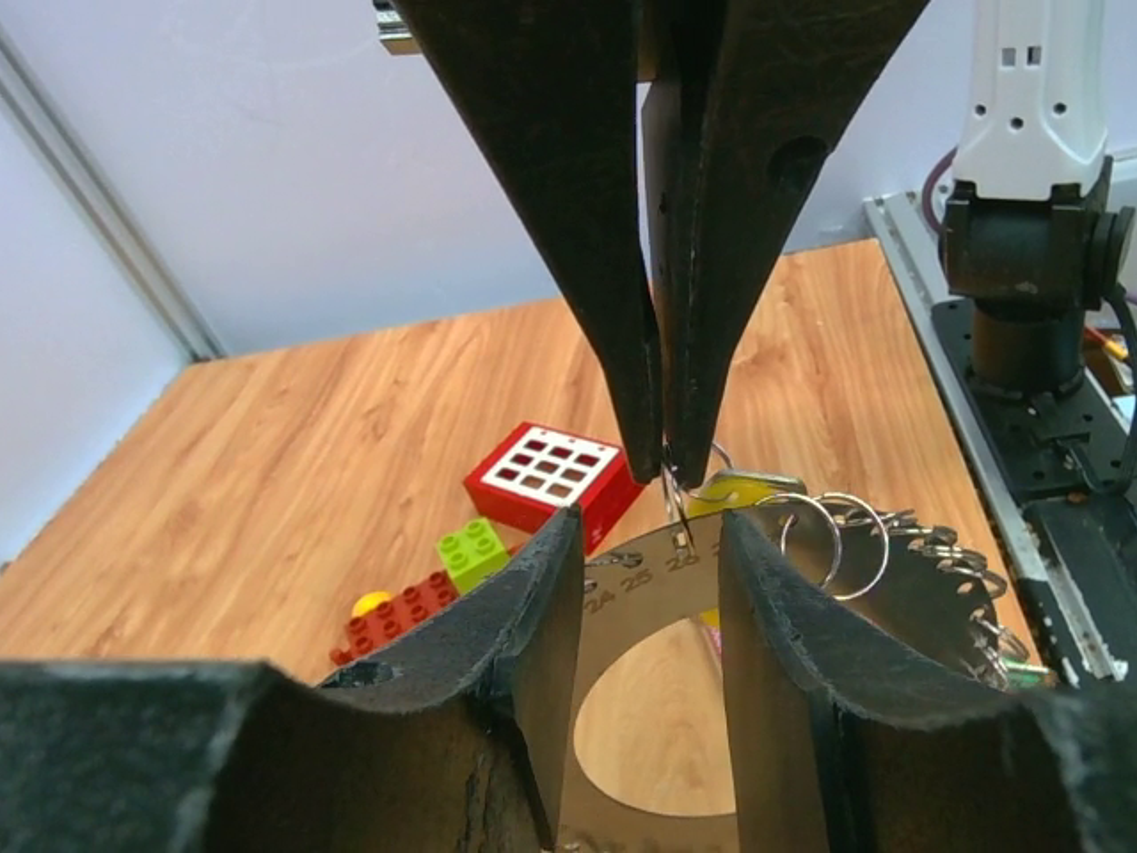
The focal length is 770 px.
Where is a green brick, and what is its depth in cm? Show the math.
Position in the image: (471, 551)
Endpoints: (446, 570), (498, 540)
Size in the image = √((498 - 446)² + (570 - 540)²) = 60 px
Actual size ≈ 3.2 cm
Distance from the camera = focal length × actual size / size in the image = 770 × 3.2 / 60 = 41.1 cm
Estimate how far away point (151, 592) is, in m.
0.528
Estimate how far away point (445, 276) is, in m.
0.795
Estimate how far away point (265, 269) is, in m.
0.795
